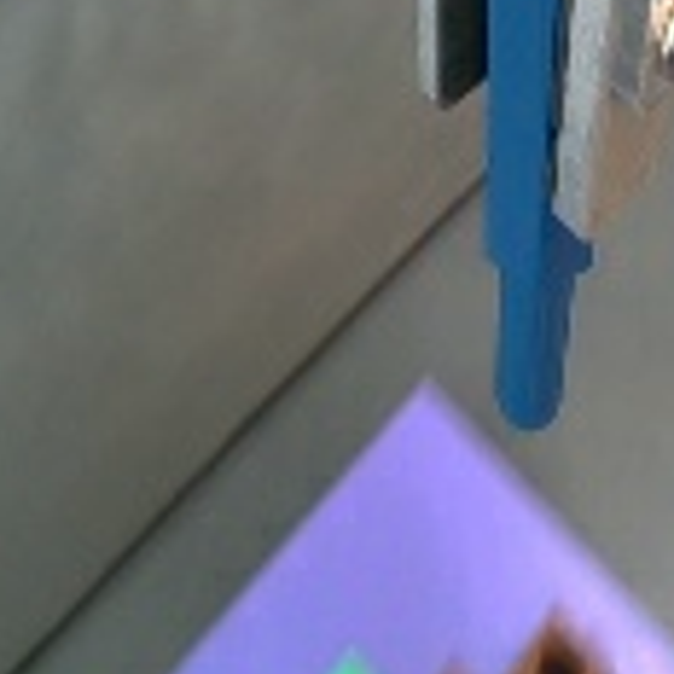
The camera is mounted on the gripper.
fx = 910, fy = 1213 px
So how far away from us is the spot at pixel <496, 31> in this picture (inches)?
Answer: 5.4 inches.
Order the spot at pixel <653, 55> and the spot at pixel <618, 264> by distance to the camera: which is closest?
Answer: The spot at pixel <653, 55>.
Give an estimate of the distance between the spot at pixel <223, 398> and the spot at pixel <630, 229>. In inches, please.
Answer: 9.5 inches.
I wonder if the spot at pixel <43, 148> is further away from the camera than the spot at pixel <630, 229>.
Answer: No.
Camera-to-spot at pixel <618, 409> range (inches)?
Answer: 18.3 inches.
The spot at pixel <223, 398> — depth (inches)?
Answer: 18.7 inches.
